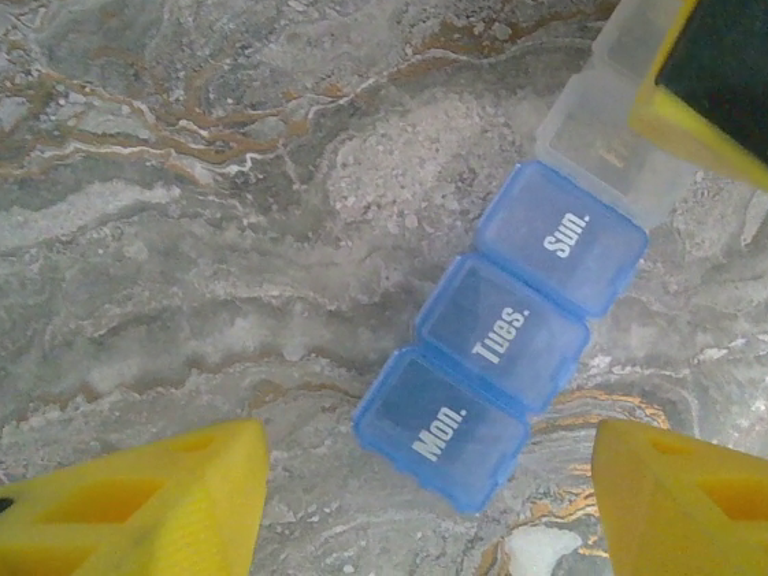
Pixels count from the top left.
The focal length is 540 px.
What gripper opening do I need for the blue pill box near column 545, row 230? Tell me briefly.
2.8 cm wide.
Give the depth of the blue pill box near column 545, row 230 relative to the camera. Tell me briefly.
13.7 cm or so.
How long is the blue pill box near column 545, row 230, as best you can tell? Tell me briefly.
around 4.0 cm
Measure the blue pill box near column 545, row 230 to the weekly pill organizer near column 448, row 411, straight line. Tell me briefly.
I get 5.2 cm.
